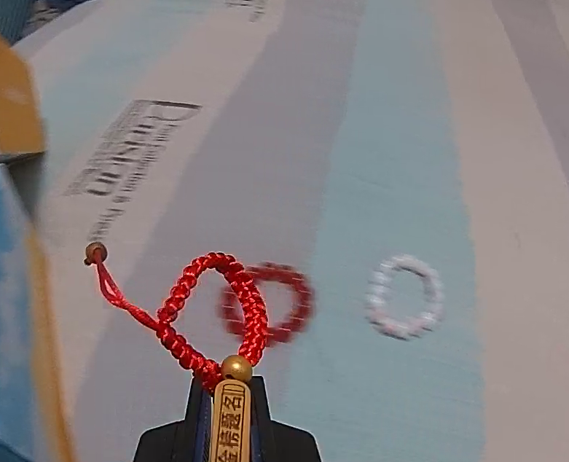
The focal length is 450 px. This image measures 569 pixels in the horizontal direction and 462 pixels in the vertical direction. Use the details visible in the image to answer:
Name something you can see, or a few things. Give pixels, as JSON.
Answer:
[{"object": "red cord bracelet", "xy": [226, 311]}]

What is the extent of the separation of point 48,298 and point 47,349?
6.5cm

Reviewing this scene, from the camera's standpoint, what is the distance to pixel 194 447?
83 millimetres

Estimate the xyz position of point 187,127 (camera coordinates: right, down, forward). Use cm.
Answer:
(-11.6, -12.9, 53.3)

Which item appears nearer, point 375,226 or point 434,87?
point 375,226

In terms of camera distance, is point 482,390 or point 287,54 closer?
point 482,390

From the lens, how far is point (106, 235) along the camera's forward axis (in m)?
0.40

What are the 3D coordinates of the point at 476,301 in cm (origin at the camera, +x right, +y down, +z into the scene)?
(16.3, 5.5, 35.3)

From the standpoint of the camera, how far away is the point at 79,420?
0.911 ft

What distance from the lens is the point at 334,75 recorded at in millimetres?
626

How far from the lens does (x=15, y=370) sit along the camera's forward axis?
216mm

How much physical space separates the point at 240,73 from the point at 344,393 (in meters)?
0.49

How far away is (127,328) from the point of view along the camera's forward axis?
13.06 inches

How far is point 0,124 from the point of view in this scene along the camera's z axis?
1.033ft

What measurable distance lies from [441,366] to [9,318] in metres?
0.30

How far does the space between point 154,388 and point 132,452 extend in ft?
0.17

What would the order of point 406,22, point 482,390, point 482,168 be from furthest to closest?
point 406,22 > point 482,168 > point 482,390

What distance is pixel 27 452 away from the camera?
186mm
